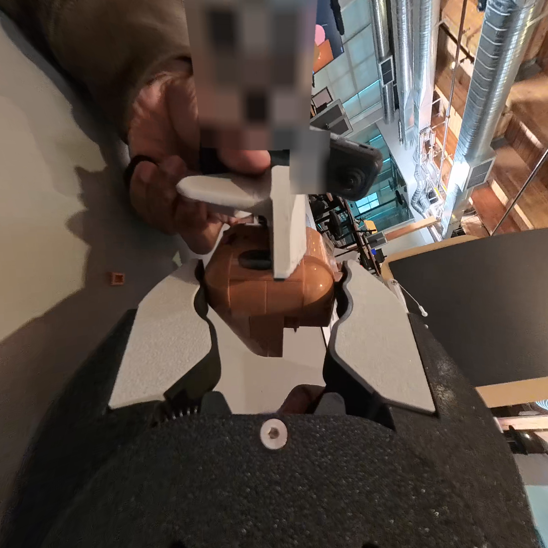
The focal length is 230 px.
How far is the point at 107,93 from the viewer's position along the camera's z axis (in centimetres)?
16.3

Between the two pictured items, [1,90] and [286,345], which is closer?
[1,90]

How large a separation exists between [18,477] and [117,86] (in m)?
0.222

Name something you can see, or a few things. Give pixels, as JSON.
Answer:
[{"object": "small spring", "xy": [180, 411]}]

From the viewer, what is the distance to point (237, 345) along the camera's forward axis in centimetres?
23.4

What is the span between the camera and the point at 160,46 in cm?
15.0

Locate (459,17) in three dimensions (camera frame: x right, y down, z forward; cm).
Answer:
(270.7, -373.4, 334.8)

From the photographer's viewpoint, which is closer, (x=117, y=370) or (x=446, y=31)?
(x=117, y=370)

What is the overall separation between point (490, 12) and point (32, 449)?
12.441ft

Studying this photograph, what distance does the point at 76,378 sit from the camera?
6.4 cm

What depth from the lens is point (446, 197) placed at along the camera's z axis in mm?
4618

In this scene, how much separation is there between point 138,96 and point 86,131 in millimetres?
52

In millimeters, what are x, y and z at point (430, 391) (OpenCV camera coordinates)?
(43, 32, 63)

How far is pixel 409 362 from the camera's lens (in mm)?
70

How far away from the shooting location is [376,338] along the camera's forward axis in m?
0.078

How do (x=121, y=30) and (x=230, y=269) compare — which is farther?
(x=121, y=30)

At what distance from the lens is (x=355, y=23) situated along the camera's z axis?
16.145ft

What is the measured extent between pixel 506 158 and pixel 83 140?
5563mm
